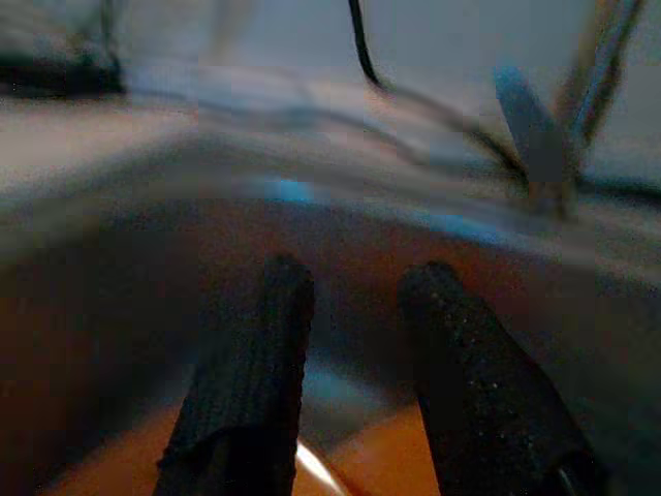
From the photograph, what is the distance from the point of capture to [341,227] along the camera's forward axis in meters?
0.283

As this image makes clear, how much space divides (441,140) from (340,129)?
0.270 ft

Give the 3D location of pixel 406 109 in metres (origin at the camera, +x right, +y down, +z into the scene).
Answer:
(0.059, -0.106, 0.322)

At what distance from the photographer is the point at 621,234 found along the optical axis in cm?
24.7

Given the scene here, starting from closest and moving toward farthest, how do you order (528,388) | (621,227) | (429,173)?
(528,388) < (621,227) < (429,173)

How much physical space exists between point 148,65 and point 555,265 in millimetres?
390

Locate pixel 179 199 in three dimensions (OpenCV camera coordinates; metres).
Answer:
(-0.098, -0.030, 0.269)

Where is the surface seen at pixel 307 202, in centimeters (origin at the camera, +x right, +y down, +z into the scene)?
(-1.6, -3.0, 28.3)

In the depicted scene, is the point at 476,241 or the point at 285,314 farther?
the point at 476,241

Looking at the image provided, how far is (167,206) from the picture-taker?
0.871ft

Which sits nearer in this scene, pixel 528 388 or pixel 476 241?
pixel 528 388

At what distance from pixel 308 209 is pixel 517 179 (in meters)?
0.140

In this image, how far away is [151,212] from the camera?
0.849ft

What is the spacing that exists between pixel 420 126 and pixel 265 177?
0.127 metres

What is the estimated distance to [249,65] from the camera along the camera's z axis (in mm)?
368

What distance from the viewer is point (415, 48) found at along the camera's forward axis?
0.993ft

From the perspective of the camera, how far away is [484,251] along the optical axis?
256 mm

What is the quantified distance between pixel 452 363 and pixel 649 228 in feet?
0.852

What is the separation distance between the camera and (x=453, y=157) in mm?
316

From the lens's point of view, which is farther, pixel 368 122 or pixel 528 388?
pixel 368 122

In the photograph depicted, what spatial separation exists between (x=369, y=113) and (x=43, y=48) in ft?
1.011

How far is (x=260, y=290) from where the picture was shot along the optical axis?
77mm

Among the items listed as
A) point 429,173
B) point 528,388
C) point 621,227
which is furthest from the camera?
point 429,173
